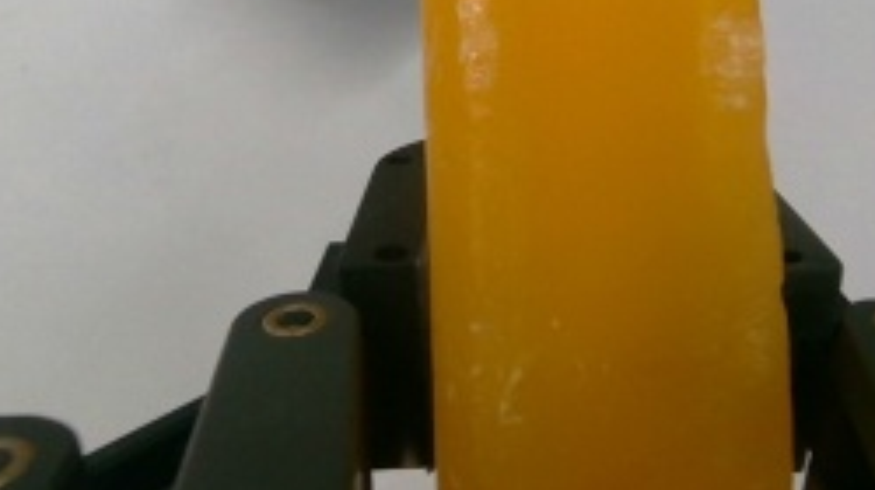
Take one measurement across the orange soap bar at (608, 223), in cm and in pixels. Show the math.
Physical size ≈ 3.5 cm
Opposite edges: (432, 229), (775, 218)
Size in the image = sqrt((775 - 432)^2 + (229 - 218)^2) = 343 px
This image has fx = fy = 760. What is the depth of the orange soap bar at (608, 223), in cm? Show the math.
Depth = focal length * physical size / size in the image = 760 * 3.5 / 343 = 7.8 cm
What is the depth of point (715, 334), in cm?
7.4
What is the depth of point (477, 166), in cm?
7.5
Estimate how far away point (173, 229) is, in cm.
23.3
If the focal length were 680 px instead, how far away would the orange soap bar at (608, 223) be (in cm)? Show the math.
Depth = focal length * physical size / size in the image = 680 * 3.5 / 343 = 6.9 cm
